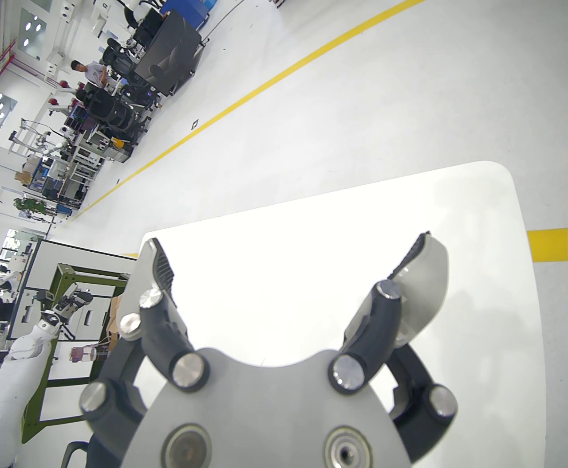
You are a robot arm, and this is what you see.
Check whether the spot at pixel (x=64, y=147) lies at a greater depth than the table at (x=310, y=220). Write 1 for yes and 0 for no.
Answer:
1
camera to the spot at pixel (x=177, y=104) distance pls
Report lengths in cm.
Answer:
About 309.4 cm
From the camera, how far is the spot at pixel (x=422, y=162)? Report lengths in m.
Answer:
About 0.841 m
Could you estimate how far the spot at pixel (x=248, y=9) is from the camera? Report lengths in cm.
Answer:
About 275.8 cm
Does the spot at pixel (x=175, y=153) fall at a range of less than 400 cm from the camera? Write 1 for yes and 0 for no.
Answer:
1
